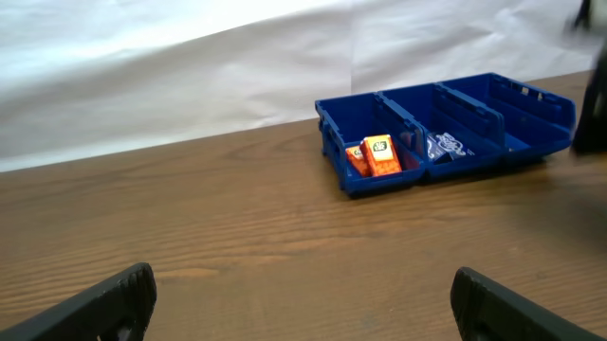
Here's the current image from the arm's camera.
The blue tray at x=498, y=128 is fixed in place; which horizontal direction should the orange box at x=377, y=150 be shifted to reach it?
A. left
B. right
B
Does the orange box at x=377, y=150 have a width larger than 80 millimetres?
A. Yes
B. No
B
